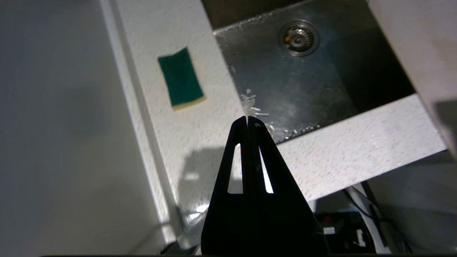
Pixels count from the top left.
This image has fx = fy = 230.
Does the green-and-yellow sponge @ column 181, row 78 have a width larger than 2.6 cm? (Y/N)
Y.
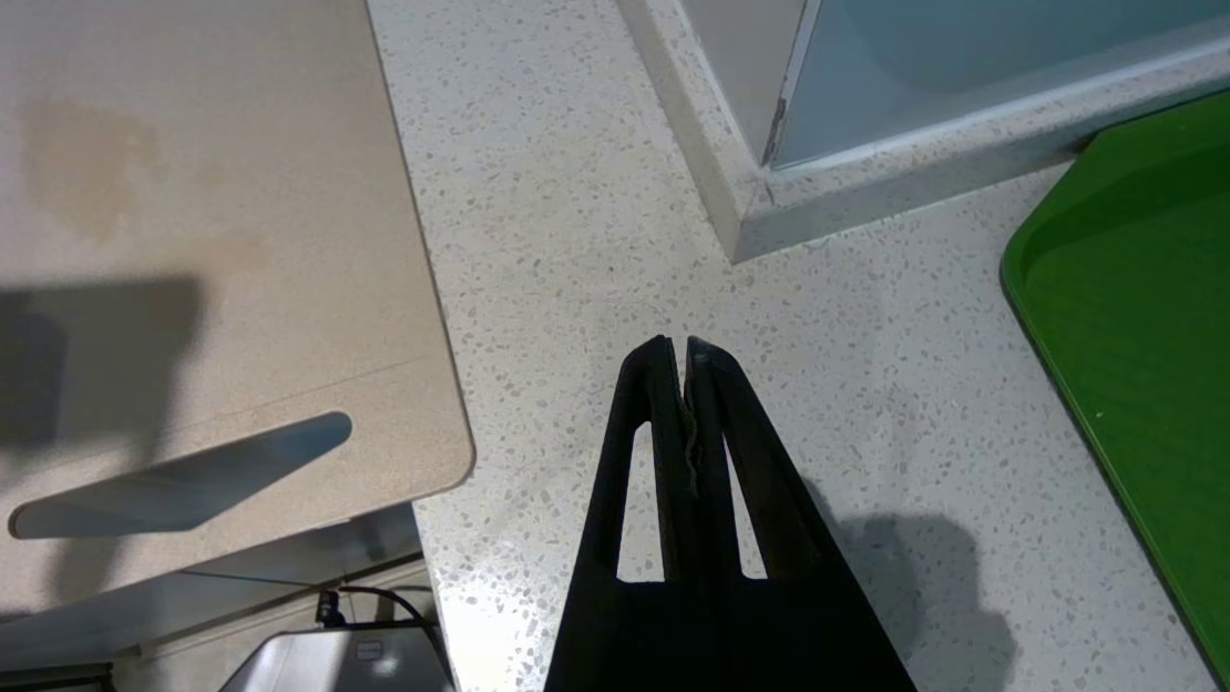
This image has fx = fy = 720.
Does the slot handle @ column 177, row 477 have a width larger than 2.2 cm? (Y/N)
Y.
